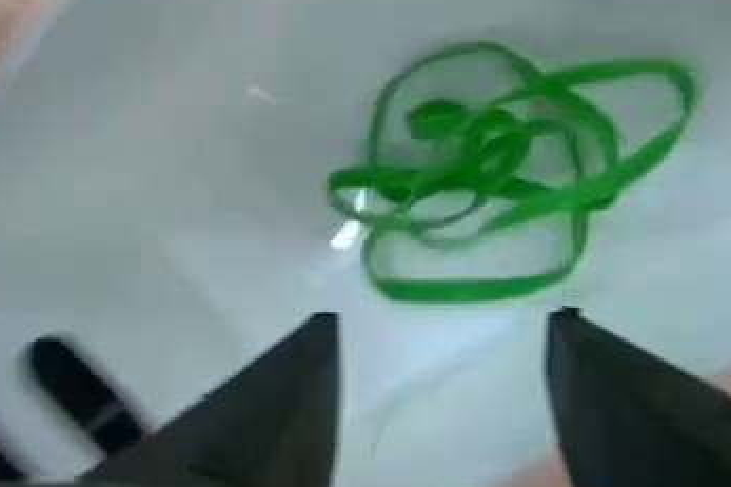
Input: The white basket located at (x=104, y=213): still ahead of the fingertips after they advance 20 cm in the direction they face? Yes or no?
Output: No.
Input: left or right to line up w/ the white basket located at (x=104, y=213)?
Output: Left.
